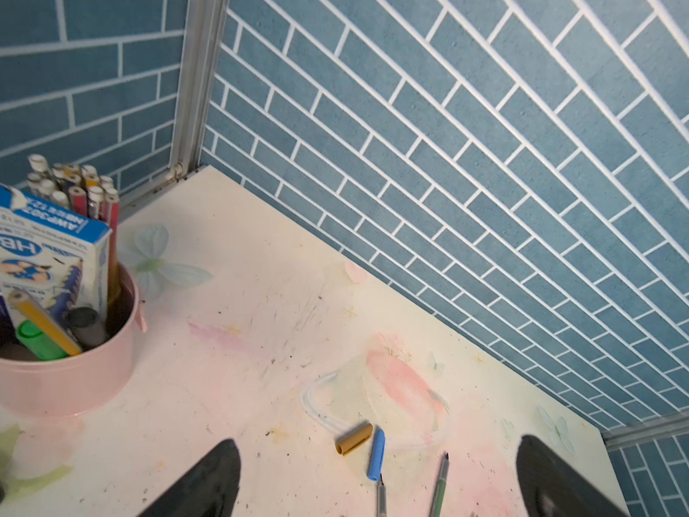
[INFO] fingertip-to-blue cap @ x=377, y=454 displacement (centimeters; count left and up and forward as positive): [0.1, -28.0, 18.0]
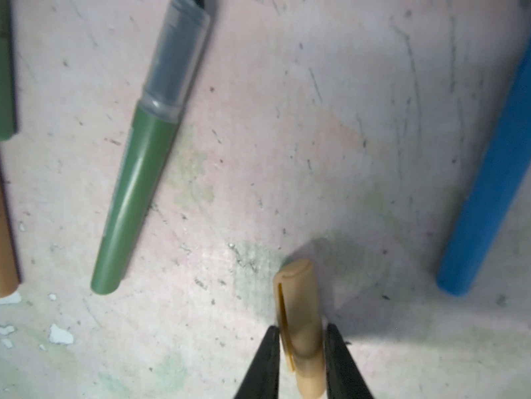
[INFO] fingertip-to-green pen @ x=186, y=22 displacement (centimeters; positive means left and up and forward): [3.2, 10.3, 1.5]
